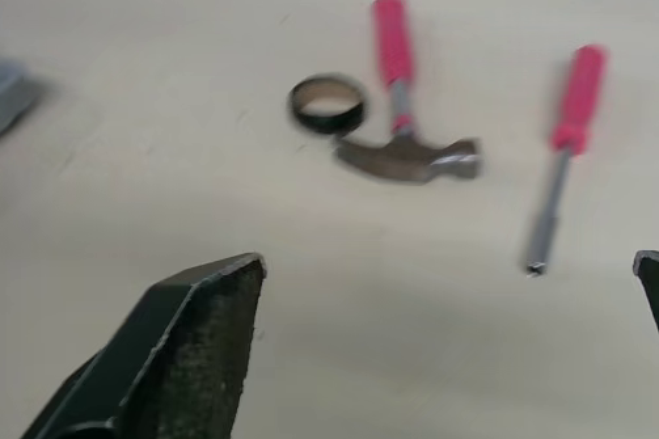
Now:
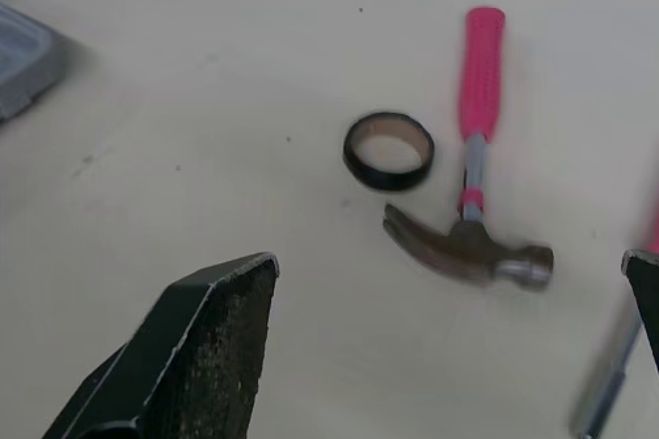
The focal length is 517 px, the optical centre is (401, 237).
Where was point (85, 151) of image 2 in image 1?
[66, 149]
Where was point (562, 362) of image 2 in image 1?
[504, 222]
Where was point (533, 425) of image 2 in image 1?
[488, 266]
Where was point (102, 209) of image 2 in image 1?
[89, 186]
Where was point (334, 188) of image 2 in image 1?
[286, 139]
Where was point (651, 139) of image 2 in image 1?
[544, 62]
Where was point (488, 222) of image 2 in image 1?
[420, 139]
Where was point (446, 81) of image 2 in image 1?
[365, 52]
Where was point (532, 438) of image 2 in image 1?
[489, 274]
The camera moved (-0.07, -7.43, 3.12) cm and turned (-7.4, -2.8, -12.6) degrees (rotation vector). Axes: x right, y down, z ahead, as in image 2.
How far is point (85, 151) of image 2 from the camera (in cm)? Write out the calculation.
Match in image 1: (66, 149)
Lens distortion: small
With the camera's turn undone = (66, 149) rotated by (7.4, 2.8, 12.6) degrees = (123, 12)
Shift in y = 12 - 151 = -139 px
Pixels from centre = 12 - 237 = -225 px
Depth = (focal length × move down - pixels from centre × move ahead) / shift = (517 × (-7.43) - (-225) × 3.12) / (-139) = (-3841.31 - (-702)) / (-139) = -3139.31 / (-139) = 22.6 cm
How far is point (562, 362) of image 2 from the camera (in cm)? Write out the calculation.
Match in image 1: (504, 222)
Lens distortion: small
With the camera's turn undone = (504, 222) rotated by (7.4, 2.8, 12.6) degrees = (540, 181)
Shift in y = 181 - 362 = -181 px
Pixels from centre = 181 - 237 = -56 px
Depth = (focal length × move down - pixels from centre × move ahead) / shift = (517 × (-7.43) - (-56) × 3.12) / (-181) = (-3841.31 - (-174.72)) / (-181) = -3666.59 / (-181) = 20.3 cm
